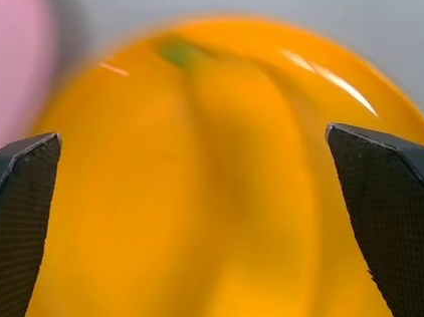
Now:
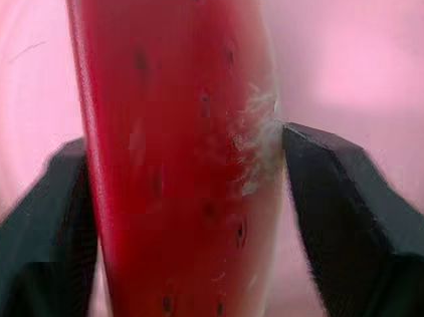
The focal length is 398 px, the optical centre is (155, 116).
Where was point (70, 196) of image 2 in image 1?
on the gripper
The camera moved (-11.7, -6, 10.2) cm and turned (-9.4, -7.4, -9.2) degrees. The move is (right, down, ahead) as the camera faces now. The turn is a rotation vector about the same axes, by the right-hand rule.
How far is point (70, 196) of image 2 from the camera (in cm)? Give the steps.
In image 1: it moves with the camera, so can't triangulate
Estimated depth ≈ 7.1 cm
